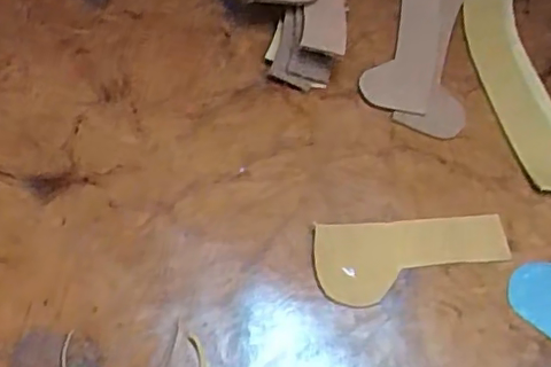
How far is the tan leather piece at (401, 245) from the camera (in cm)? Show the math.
Edge pixels: (313, 267), (511, 255)
Actual span ≈ 12.5 cm
Span in pixels = √((511 − 313)² + (267 − 255)²) = 198 px
Focal length ≈ 640 px
Distance from the camera = focal length × actual span ÷ span in pixels = 640 × 12.5 ÷ 198 = 40.4 cm
